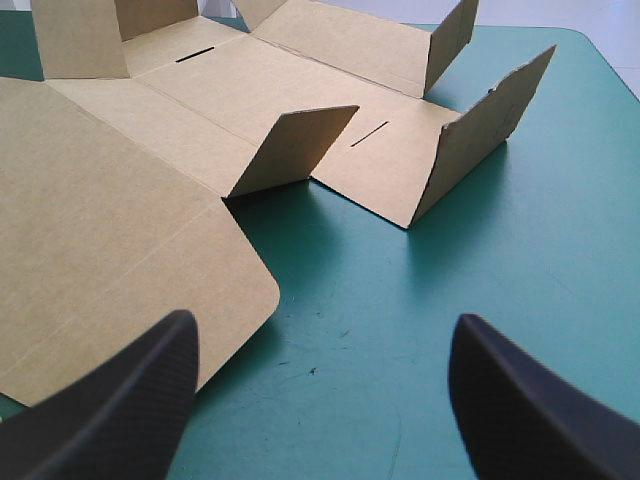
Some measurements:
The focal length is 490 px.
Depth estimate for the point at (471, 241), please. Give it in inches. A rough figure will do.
15 in.
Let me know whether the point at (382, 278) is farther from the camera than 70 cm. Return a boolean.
False
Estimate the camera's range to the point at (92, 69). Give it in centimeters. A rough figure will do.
53 cm.
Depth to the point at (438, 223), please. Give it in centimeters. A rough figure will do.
40 cm.
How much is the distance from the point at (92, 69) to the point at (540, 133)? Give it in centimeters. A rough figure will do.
47 cm.
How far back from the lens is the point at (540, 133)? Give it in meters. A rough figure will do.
0.50 m.
